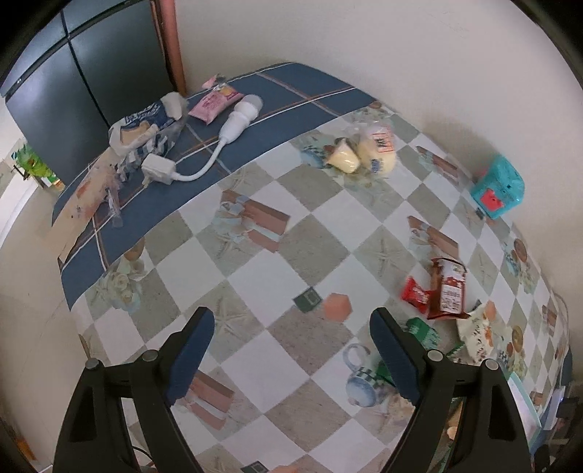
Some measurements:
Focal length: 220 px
Estimate depth: the spot at (263, 247). (Unit: centimetres) A rough figure will do. about 24 centimetres
Estimate depth: the spot at (353, 148). (Unit: centimetres) A rough figure will do. about 28 centimetres
Estimate depth: the spot at (229, 369). (Unit: centimetres) A rough figure will do. about 19 centimetres
Estimate depth: the spot at (313, 76). (Unit: centimetres) A rough figure will do. about 41 centimetres
Estimate depth: the spot at (176, 125). (Unit: centimetres) A rough figure will do. about 29 centimetres
